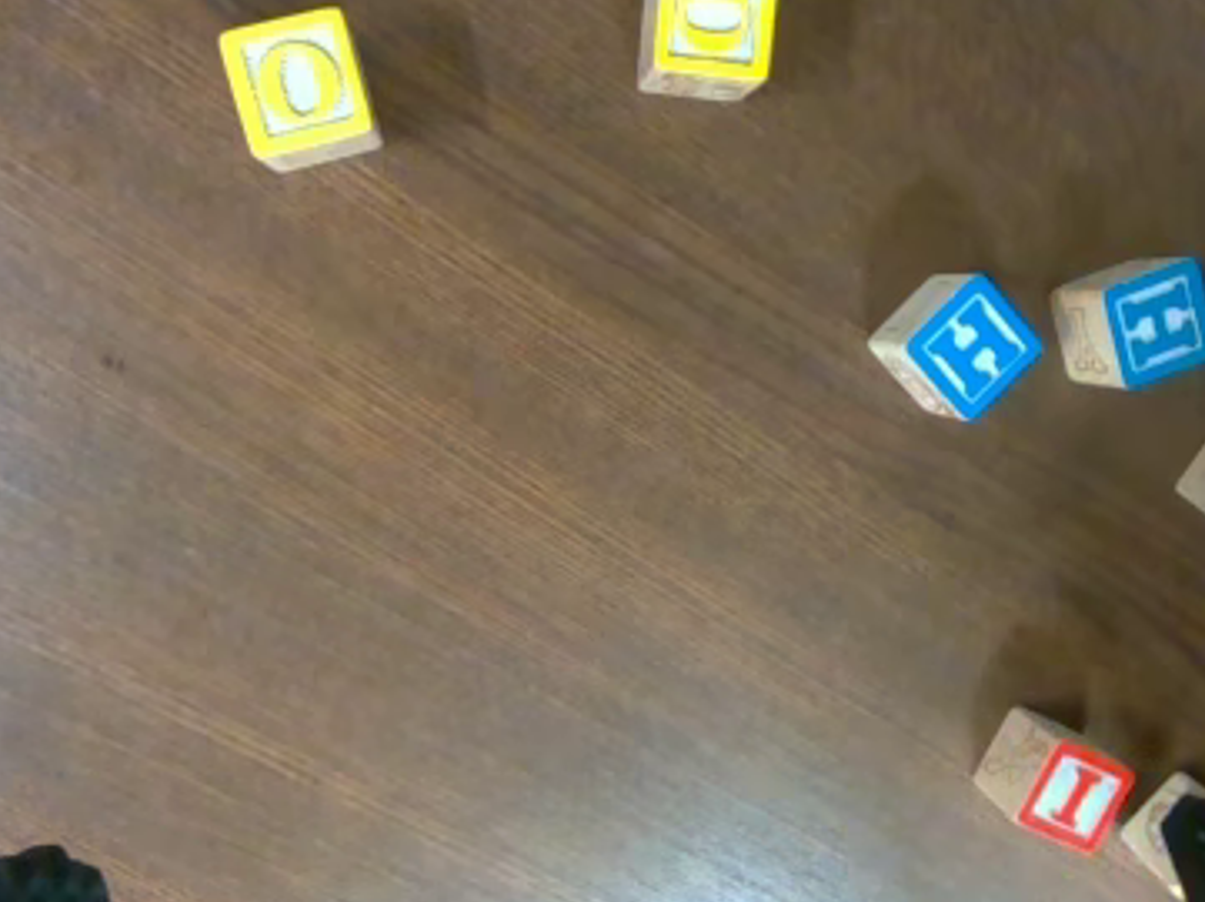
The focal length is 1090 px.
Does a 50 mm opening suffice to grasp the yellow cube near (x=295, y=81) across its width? yes
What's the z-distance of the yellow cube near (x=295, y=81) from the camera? It's about 26.3 cm away.
